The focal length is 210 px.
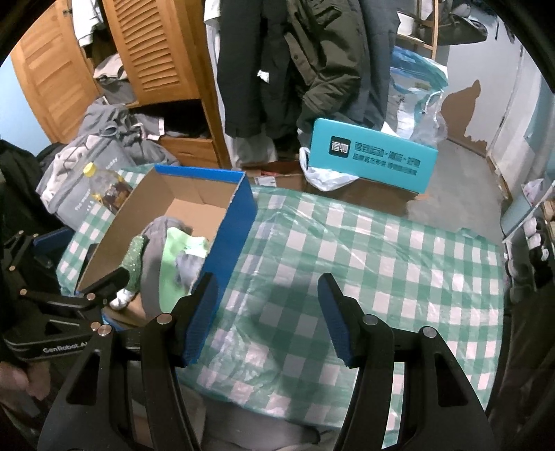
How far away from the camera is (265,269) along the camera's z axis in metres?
0.36

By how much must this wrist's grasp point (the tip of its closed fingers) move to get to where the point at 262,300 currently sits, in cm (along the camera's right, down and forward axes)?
(-1.1, 8.6, 20.0)

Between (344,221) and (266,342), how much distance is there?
0.26 m

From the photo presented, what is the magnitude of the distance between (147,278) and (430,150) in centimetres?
68.6

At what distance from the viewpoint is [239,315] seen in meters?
0.32

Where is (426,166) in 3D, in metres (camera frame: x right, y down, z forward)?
(0.419, -0.154, 0.439)

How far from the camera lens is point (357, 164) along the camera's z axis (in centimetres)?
50.8

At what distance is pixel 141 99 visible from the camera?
0.73m

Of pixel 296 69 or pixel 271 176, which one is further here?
pixel 271 176

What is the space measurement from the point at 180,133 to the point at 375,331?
1209 mm

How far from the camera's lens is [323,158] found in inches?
20.92

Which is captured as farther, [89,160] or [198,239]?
[89,160]

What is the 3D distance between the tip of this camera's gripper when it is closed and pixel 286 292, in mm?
225

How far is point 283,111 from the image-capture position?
0.55m

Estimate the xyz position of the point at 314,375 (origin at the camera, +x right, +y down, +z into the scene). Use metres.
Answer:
(0.070, 0.230, 0.261)

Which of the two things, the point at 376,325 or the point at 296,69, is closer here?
the point at 376,325

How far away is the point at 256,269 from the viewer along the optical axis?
355 mm

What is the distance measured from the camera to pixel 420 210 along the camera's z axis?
2.709ft

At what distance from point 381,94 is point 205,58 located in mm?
613

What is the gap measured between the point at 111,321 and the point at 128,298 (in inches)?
4.37

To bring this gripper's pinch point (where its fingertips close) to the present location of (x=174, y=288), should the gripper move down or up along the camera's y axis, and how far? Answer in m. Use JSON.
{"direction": "down", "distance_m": 0.058}

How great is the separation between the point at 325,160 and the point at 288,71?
267 millimetres

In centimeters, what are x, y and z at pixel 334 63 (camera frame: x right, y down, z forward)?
(14.8, -36.1, 36.3)

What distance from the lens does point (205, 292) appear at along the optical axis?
0.10 m

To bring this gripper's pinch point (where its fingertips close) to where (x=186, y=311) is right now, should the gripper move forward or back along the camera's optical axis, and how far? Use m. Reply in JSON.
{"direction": "back", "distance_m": 0.046}

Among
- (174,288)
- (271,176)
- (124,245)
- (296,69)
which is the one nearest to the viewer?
(174,288)

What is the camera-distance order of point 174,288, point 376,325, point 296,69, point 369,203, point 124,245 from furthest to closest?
point 369,203 > point 296,69 > point 124,245 > point 174,288 > point 376,325
